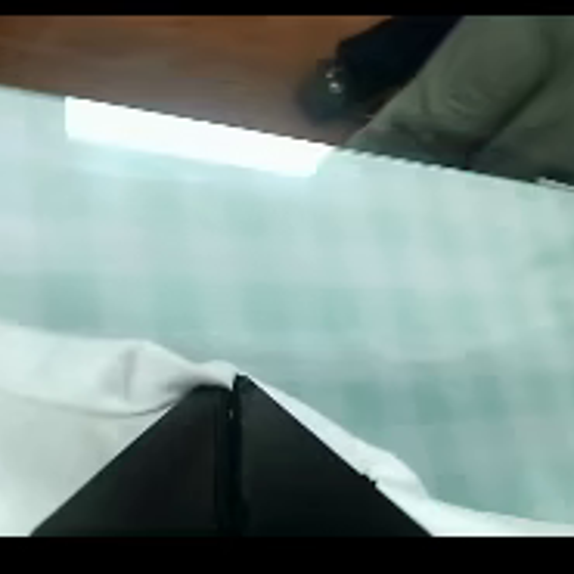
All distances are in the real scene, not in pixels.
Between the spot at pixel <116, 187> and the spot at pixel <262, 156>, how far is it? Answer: ~143 mm
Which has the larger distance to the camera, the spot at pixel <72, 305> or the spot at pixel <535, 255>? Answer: The spot at pixel <535, 255>, by depth.
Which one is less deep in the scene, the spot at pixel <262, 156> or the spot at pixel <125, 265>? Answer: The nearer one is the spot at pixel <125, 265>.
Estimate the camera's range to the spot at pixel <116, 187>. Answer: It's roughly 529 mm from the lens.
